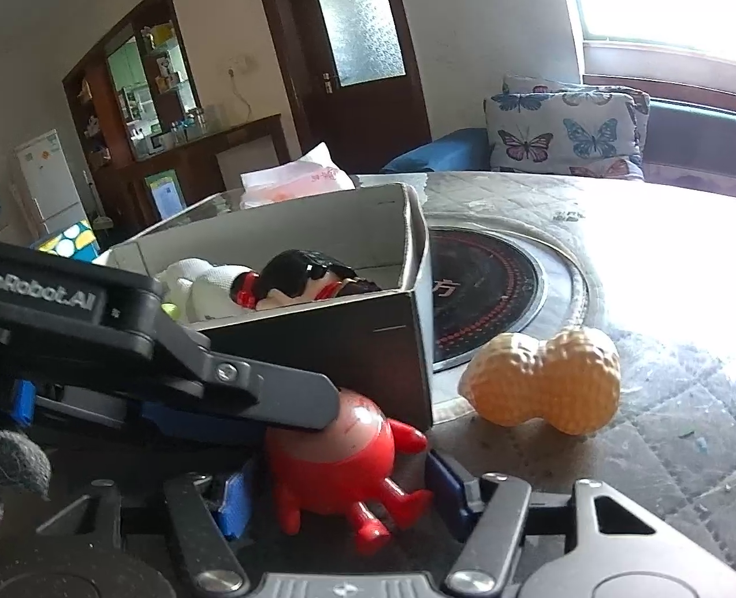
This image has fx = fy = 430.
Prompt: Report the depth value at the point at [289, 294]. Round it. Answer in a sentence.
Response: It's about 0.23 m away.

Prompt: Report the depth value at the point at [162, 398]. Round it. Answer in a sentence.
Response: It's about 0.11 m away.

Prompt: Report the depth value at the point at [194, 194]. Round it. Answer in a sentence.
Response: It's about 2.91 m away.

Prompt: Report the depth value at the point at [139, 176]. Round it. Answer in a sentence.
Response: It's about 2.34 m away.

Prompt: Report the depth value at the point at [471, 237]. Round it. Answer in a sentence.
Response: It's about 0.39 m away.

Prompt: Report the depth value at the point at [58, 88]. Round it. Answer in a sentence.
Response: It's about 3.37 m away.

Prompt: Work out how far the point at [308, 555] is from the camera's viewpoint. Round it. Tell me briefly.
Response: Roughly 0.14 m from the viewpoint.

